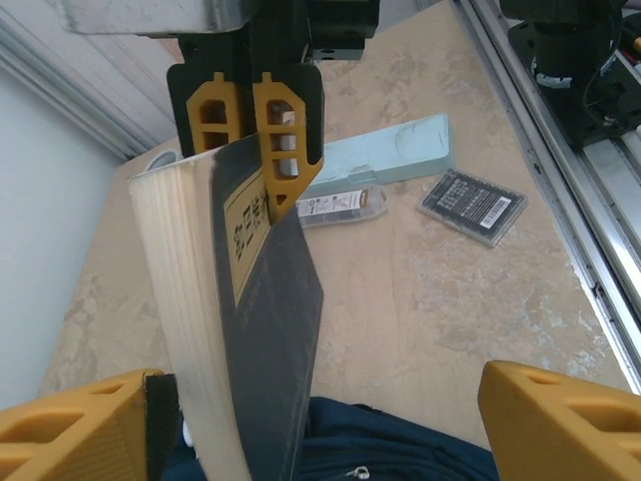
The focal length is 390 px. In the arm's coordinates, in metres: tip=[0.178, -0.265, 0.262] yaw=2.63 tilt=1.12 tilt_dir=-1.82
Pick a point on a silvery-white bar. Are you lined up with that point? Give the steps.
Silvery-white bar: pixel (341, 205)
Going straight down, the gripper lands at: (484, 459)
Error right in the picture ≈ -0.102 m
Error up in the picture ≈ 0.255 m
Picture right, in the arm's axes = (cos(yaw), sin(yaw)) = (cos(2.63), sin(2.63)) = (-0.872, 0.490)
Picture up, in the arm's axes = (-sin(yaw), cos(yaw)) = (-0.490, -0.872)
Move = error right × picture right + error up × picture up = -0.102 × (-0.872, 0.490) + 0.255 × (-0.490, -0.872) = (-0.036, -0.272) m
Target = tip + move = (0.178, -0.265) + (-0.036, -0.272) = (0.142, -0.537) m
Length of the move = √((-0.036)² + (-0.272)²) = 0.274 m
Lined up (within 0.02 m)? 0.274 ≥ 0.02, so no
